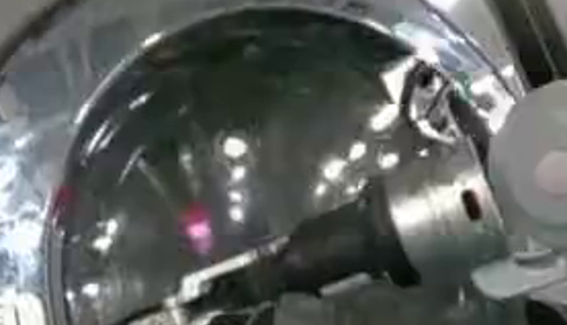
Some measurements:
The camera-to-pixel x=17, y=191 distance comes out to 501 mm.
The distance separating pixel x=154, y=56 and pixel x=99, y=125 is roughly 71 mm.
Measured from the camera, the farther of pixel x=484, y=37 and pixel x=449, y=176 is pixel x=484, y=37.
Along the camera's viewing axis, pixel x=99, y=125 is 535 mm out.
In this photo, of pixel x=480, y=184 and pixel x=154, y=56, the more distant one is pixel x=154, y=56.
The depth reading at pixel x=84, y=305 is 504 mm.
